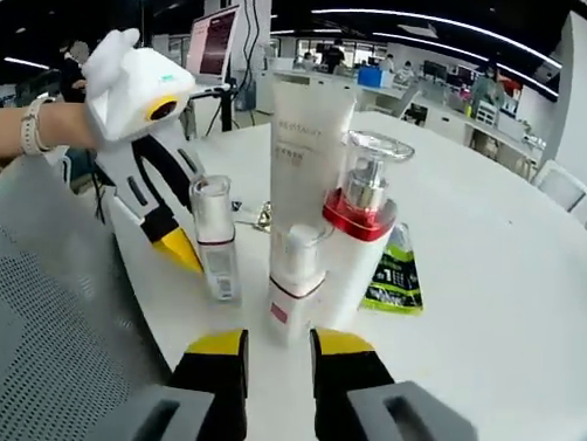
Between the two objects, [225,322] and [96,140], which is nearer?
[96,140]

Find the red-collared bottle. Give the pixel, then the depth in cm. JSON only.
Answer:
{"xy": [361, 226], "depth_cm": 12.3}

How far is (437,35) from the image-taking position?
3.435 metres

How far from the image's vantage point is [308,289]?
0.464ft

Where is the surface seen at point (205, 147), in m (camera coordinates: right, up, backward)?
(-0.201, 0.167, -0.524)

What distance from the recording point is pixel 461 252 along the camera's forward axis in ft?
0.974

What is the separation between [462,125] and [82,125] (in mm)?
2414

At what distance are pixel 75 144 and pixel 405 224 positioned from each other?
41.6 centimetres

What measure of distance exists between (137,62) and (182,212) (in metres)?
0.242

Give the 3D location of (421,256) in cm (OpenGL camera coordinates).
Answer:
(16.6, -4.7, -28.6)

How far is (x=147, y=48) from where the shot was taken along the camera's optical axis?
0.393 feet

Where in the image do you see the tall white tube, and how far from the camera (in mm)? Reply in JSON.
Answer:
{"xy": [305, 151], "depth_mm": 143}

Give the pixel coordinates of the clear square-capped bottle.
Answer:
[216,238]

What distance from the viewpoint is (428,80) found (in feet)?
12.520

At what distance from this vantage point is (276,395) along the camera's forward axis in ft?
0.499

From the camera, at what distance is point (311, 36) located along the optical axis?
4482mm

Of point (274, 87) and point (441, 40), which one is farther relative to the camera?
point (441, 40)

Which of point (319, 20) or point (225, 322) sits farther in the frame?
point (319, 20)

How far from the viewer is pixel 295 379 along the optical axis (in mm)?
164

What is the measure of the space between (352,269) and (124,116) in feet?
0.560

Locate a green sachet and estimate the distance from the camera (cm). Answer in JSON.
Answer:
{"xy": [394, 273], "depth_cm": 25.8}

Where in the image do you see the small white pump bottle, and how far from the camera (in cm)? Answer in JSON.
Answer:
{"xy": [295, 284], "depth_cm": 13.6}
